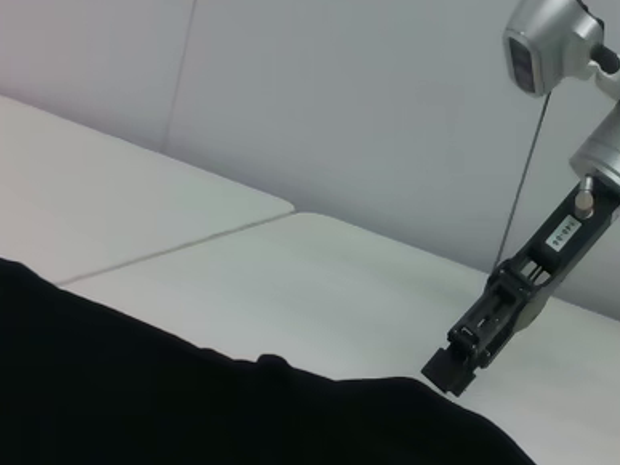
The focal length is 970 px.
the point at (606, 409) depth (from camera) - 63.6 centimeters
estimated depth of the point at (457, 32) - 84.6 centimeters
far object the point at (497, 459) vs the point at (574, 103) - the point at (574, 103)
